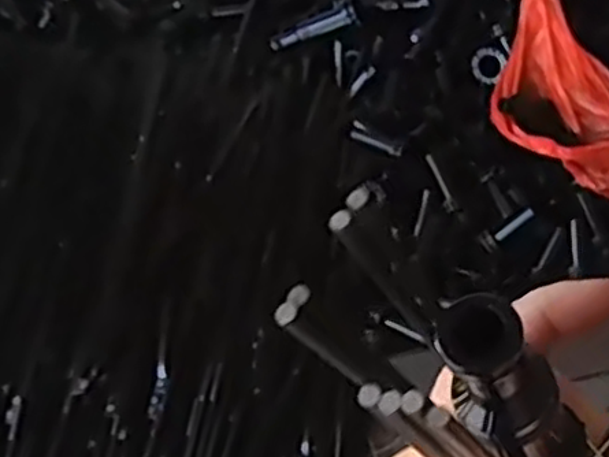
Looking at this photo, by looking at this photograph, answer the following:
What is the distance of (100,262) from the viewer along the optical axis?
1.743ft

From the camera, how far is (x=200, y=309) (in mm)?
513

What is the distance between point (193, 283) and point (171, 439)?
9.0 centimetres

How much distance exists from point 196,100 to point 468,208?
0.188 meters

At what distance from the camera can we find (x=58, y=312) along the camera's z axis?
0.515m

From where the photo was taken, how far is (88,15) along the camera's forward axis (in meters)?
0.730

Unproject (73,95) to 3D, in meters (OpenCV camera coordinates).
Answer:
(-0.129, -0.078, 0.605)

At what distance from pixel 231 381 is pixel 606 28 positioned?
1.079 ft

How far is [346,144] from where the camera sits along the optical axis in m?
0.578

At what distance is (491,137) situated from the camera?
22.12 inches

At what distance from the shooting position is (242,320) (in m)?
0.508

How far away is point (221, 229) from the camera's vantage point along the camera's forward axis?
541 millimetres

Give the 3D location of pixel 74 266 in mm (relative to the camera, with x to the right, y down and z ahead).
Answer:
(-116, 23, 528)

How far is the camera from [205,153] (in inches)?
22.68

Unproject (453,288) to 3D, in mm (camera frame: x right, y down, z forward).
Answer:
(93, 36, 531)
